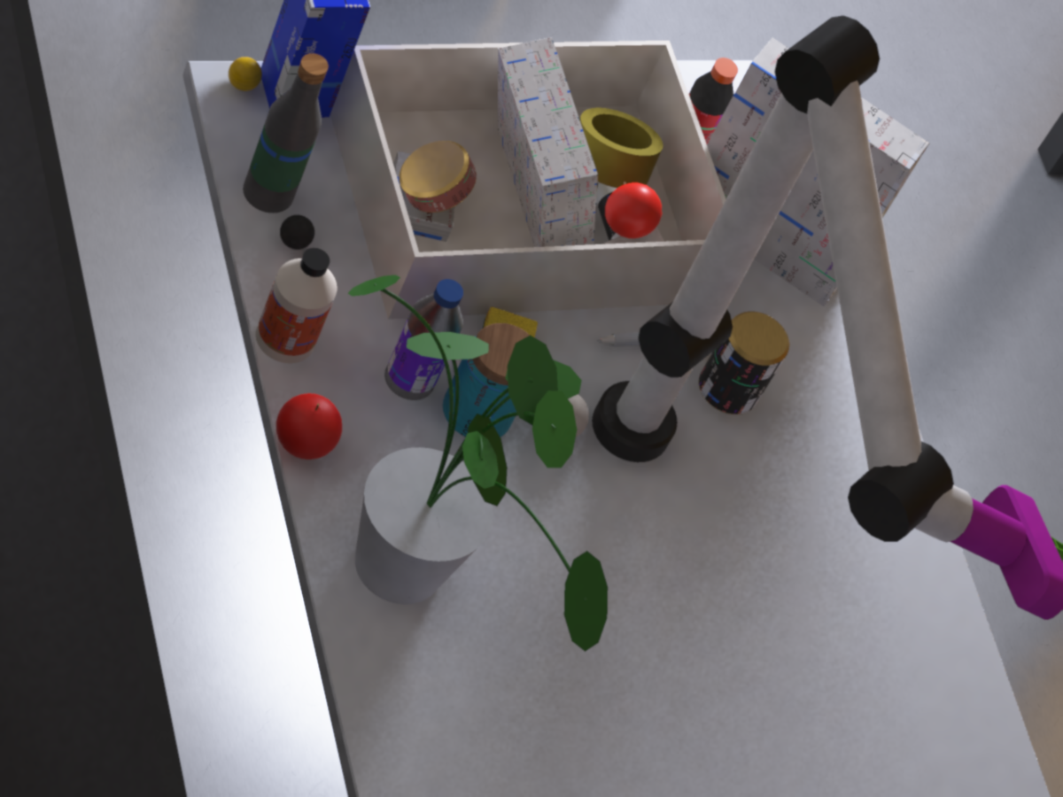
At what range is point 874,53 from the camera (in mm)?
2972

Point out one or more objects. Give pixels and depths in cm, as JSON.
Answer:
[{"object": "can", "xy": [438, 176], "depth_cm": 348.6}, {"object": "bottle", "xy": [297, 307], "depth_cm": 330.7}]

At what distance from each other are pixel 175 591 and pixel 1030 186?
1.74m

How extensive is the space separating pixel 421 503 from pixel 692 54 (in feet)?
6.83

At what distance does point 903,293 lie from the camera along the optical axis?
4.95 meters

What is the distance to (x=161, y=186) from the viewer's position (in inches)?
182.30

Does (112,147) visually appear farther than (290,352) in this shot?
Yes

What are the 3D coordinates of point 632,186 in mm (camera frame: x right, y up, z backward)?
(115, 243, -3509)

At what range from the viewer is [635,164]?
357.2 cm

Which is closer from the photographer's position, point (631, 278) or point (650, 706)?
point (650, 706)

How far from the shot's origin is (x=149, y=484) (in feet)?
14.19

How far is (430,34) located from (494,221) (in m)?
1.43

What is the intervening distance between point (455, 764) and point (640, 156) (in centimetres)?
80.0

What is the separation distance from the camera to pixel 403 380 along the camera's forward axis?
11.108ft

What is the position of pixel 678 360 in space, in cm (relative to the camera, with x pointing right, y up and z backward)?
(15.9, 4.0, -329.5)

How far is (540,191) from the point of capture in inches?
135.89

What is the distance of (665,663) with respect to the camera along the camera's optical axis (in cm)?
331.2

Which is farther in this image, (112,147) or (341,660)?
(112,147)
